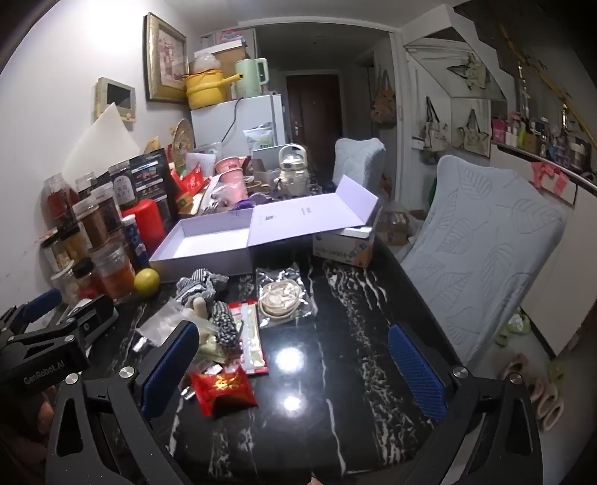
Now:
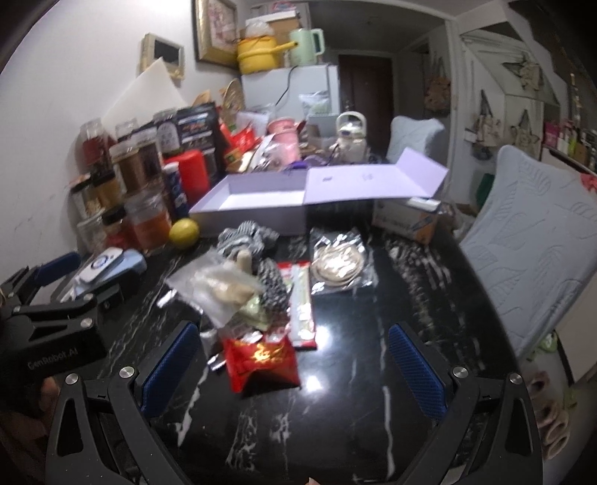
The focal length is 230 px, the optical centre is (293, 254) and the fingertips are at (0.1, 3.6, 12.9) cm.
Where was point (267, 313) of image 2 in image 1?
[223, 349]
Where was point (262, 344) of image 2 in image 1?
[221, 375]
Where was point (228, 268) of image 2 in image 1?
[187, 315]
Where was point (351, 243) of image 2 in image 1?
[291, 278]
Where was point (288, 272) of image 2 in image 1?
[238, 311]
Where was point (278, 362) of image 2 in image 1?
[235, 388]
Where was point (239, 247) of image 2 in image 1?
[194, 295]
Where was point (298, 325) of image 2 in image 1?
[250, 356]
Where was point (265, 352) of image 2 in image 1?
[223, 381]
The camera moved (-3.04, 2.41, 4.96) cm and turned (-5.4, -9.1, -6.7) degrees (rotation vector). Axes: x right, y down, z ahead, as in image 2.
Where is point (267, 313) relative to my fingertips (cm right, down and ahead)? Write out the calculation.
Same point in image 1: (223, 349)
Lens distortion: too large to triangulate
Depth by eye ≈ 25.1 cm
Right of the camera ≈ -3.0 cm
Down from the camera ≈ 6.7 cm
From the fingertips = (right, down, depth) − fingertips = (-3.0, 6.7, 25.1) − (0.1, 3.6, 12.9) = (-3.1, 3.1, 12.2) cm
Between the fingers? no
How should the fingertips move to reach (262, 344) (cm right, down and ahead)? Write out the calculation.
Same point in image 1: (221, 375)
Lens distortion: too large to triangulate
Depth by eye ≈ 20.3 cm
Right of the camera ≈ -2.9 cm
Down from the camera ≈ 8.5 cm
From the fingertips = (right, down, depth) − fingertips = (-2.9, 8.5, 20.3) − (0.1, 3.6, 12.9) = (-3.0, 4.9, 7.4) cm
Between the fingers? no
